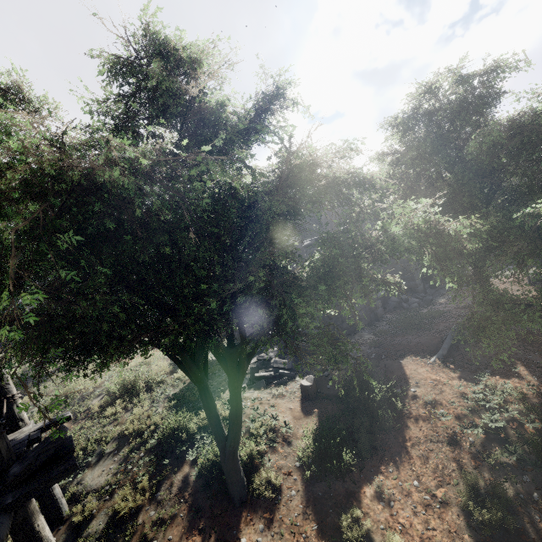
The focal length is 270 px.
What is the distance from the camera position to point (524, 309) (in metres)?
4.71

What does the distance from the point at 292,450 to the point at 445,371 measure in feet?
17.1

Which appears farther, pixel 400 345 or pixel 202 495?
pixel 400 345

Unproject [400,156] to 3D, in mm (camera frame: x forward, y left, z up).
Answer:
(8609, -4103, 3646)

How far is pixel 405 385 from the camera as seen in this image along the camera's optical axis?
8.16 metres

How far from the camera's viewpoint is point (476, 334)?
15.9ft

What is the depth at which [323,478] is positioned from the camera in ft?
20.1

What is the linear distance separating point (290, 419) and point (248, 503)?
7.96ft

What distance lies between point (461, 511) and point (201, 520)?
520 centimetres

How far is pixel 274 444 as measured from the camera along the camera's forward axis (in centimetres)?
714

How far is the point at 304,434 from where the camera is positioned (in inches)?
268

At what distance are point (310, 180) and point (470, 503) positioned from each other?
644 centimetres

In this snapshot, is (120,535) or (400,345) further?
(400,345)

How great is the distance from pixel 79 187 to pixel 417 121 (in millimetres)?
9487

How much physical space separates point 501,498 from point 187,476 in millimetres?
6696

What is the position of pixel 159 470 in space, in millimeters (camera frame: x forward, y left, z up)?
(7199, 2958, -5298)

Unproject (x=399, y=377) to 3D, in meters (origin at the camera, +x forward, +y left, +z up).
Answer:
(8.48, -4.02, -3.33)

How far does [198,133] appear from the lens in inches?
175

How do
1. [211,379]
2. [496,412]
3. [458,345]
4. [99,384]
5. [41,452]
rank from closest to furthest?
[41,452] < [496,412] < [458,345] < [211,379] < [99,384]

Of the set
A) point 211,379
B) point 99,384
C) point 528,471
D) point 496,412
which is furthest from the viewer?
point 99,384

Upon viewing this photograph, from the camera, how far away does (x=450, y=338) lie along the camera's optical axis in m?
9.52

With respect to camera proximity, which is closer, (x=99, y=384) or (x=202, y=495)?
(x=202, y=495)

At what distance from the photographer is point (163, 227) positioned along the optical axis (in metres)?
3.26
